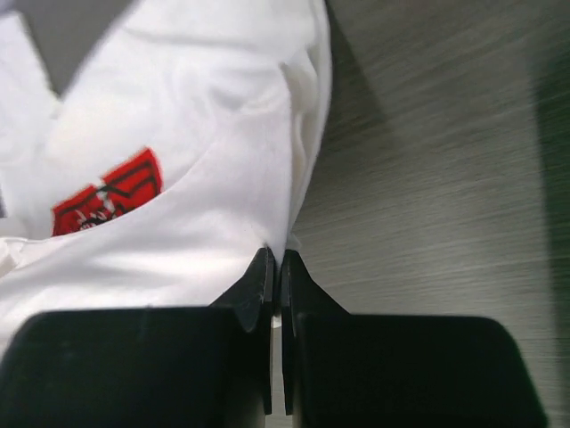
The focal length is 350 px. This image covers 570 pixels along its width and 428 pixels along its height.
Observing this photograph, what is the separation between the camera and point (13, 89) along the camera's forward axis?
47.5 centimetres

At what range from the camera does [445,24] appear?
205 millimetres

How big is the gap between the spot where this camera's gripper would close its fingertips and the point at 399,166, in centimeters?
13.0

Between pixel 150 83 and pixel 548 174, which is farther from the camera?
pixel 150 83

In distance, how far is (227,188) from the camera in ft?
0.926

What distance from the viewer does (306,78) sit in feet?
0.834

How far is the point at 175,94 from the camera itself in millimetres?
326

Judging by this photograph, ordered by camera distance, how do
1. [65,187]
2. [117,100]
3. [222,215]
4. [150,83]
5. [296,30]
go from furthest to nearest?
[65,187] → [117,100] → [150,83] → [222,215] → [296,30]

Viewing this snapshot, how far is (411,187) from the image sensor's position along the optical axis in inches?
9.36

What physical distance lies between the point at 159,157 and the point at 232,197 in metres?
0.123

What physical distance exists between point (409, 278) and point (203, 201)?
0.566ft

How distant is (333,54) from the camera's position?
244 millimetres

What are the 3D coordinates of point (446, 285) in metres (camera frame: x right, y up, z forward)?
(0.111, -0.050, 0.240)

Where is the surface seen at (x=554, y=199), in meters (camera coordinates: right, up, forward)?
(0.154, 0.008, 0.198)

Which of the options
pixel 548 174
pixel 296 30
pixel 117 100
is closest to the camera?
pixel 548 174

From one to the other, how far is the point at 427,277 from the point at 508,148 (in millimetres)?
99

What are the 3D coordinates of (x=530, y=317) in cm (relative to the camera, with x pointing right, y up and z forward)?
(15.5, -6.6, 21.9)

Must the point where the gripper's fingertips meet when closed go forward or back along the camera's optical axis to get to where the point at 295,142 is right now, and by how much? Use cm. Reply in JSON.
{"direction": "forward", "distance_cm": 10.4}

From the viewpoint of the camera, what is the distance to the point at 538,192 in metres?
0.202

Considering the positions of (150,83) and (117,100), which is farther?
(117,100)

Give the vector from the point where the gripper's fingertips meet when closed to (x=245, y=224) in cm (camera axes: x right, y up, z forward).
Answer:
(-2.9, 1.0, 12.3)

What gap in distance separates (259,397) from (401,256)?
0.202m

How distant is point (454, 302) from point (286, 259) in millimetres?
171

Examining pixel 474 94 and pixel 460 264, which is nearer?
pixel 474 94

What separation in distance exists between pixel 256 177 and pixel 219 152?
0.147 feet

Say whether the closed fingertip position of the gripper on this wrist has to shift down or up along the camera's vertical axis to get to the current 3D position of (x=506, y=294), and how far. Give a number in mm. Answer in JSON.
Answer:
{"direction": "down", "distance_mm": 34}

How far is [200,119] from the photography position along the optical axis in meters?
0.316
